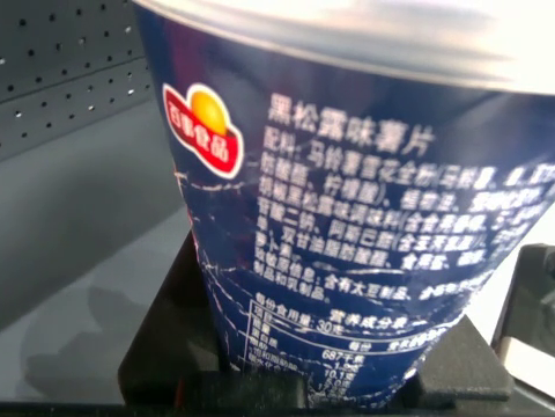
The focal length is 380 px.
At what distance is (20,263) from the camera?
0.271m

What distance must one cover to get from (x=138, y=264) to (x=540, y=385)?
45.8 cm

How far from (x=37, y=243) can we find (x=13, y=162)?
0.094 meters

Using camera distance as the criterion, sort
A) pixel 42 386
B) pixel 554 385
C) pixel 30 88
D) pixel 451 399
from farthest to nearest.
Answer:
1. pixel 554 385
2. pixel 30 88
3. pixel 42 386
4. pixel 451 399

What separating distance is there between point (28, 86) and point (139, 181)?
124mm

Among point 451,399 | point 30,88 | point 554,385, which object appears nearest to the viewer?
point 451,399

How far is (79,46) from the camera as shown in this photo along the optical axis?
13.69 inches

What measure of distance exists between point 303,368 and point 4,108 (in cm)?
35.3

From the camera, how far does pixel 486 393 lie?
73mm

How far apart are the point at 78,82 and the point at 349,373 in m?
0.392

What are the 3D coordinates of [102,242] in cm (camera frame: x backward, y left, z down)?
(-29.6, 14.1, 2.7)

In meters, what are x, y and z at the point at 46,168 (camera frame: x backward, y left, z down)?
(-0.333, 0.211, -0.037)

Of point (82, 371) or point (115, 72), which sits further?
point (115, 72)

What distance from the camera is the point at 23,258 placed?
0.273m

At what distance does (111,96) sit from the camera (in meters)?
0.398

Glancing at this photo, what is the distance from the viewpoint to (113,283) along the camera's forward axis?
0.906 feet

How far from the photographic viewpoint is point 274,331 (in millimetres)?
63

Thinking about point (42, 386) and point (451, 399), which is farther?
point (42, 386)

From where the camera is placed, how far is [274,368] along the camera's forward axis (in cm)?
6.9

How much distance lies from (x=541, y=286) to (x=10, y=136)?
2.208ft

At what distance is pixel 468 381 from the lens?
0.075 meters

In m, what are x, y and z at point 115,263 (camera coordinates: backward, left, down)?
(-0.285, 0.126, 0.042)
